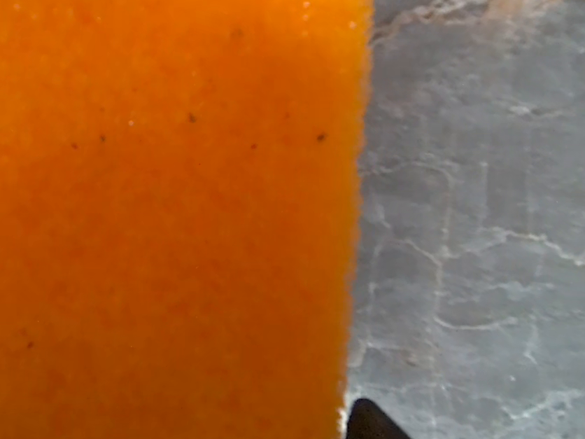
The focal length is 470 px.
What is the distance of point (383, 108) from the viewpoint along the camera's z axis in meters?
0.10

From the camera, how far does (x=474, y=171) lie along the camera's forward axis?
0.11 metres

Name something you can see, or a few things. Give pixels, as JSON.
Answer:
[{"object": "orange sponge", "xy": [135, 108]}]

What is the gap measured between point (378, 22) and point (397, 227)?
39 millimetres

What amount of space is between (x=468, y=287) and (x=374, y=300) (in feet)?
0.07

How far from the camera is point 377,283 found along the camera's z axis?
0.11m

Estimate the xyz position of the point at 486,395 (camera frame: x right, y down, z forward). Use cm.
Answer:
(4.0, 3.5, 12.8)

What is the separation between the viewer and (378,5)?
95 millimetres

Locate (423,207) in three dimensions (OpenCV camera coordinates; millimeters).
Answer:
(25, -3, 110)

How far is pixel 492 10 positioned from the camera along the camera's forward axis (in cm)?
10.3

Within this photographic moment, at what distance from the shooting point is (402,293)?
11.4 centimetres

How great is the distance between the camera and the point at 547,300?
12.6cm

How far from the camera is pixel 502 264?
0.12 m
